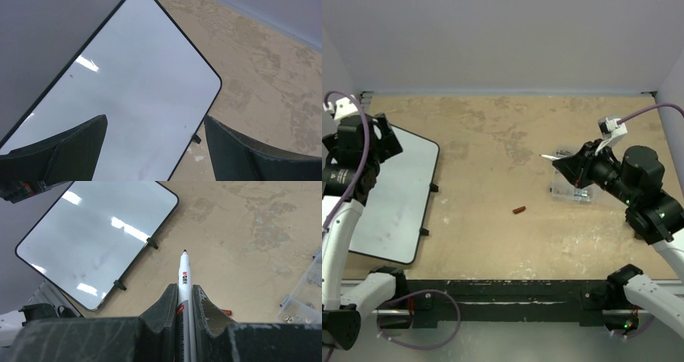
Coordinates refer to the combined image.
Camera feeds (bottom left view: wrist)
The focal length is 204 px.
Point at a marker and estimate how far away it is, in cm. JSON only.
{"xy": [184, 275], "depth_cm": 14.6}
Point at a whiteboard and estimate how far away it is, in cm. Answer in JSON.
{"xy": [94, 228], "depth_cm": 58.5}
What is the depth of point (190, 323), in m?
0.104
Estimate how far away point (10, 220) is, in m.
0.609
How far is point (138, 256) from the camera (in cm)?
58.3
